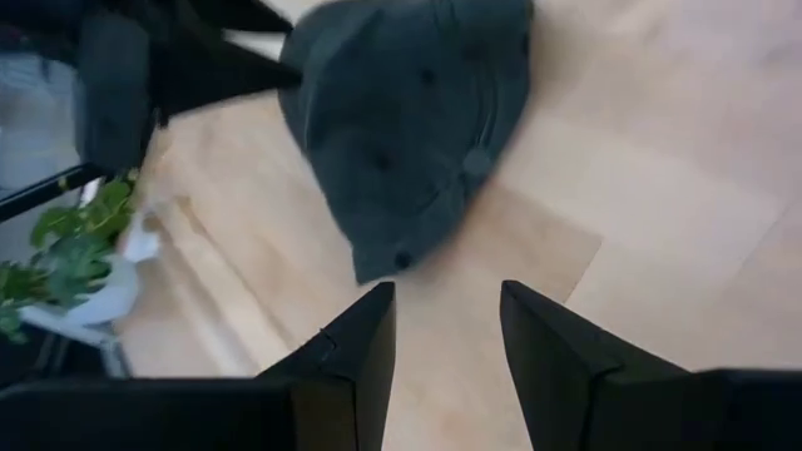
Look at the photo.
From the wrist camera, does the grey hat show up left or right of the gripper? left
Quick check: fingertips to the grey hat, along the approach axis, how far, in cm? 16.8 cm
